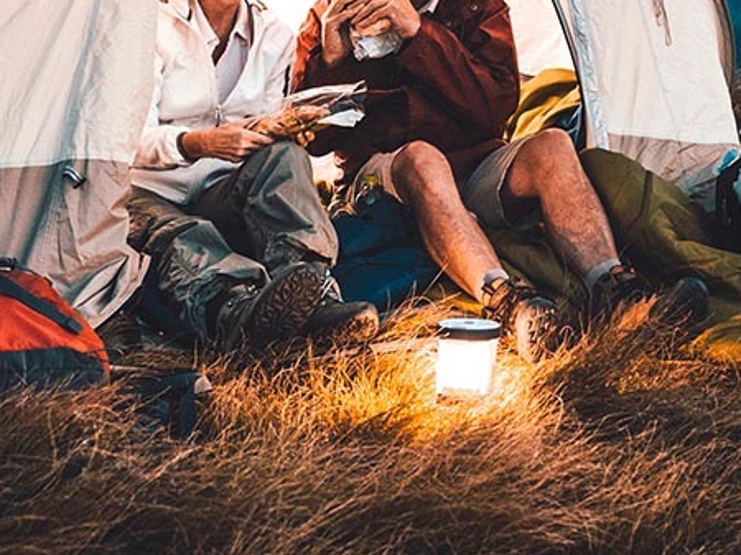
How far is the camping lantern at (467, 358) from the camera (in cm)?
366.6
